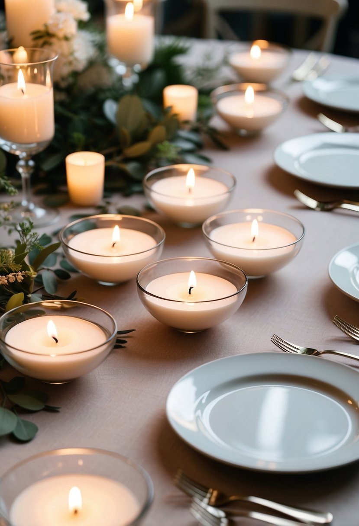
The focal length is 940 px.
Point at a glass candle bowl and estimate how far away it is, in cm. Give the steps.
Location: (192, 292)
Endpoints: (138, 291), (245, 293)
Apparent span = √((245 - 138)² + (293 - 291)²) = 107 px
Physical span ≈ 12.1 cm
Distance from the camera = focal length · physical span / apparent span = 940 · 12.1 / 107 = 106.3 cm
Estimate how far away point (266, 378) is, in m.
0.965
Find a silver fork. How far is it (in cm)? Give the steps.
Location: (226, 499)
Endpoints: (173, 481), (330, 520)
Apparent span = √((330 - 173)² + (520 - 481)²) = 162 px
Physical span ≈ 14.4 cm
Distance from the camera = focal length · physical span / apparent span = 940 · 14.4 / 162 = 83.6 cm
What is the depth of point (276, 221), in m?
1.218
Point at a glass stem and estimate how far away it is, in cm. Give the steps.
Location: (25, 180)
Endpoints: (24, 153), (29, 211)
Apparent span = √((29 - 24)² + (211 - 153)²) = 58 px
Physical span ≈ 8.2 cm
Distance from the camera = focal length · physical span / apparent span = 940 · 8.2 / 58 = 132.9 cm
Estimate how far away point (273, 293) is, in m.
1.147
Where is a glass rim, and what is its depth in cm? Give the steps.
Location: (200, 258)
Endpoints: (136, 280), (247, 279)
Apparent span = √((247 - 136)² + (280 - 279)²) = 111 px
Physical span ≈ 12.6 cm
Distance from the camera = focal length · physical span / apparent span = 940 · 12.6 / 111 = 106.7 cm
